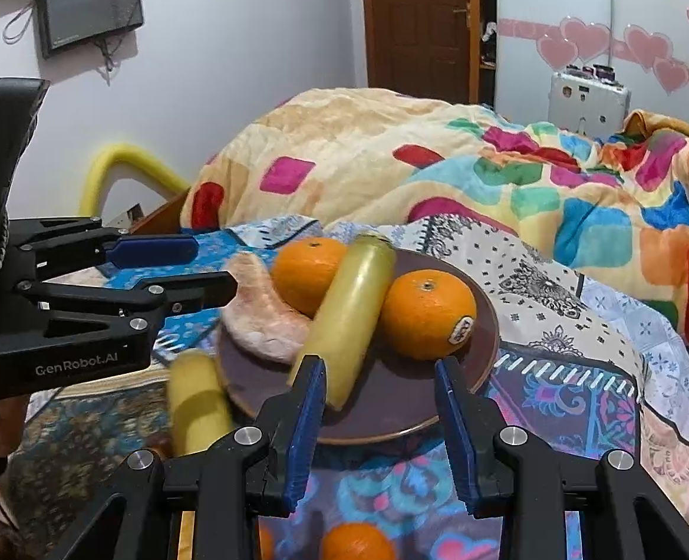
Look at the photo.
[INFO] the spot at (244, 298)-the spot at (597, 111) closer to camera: spot at (244, 298)
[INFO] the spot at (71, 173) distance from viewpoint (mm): 953
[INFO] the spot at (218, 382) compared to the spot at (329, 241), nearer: spot at (218, 382)
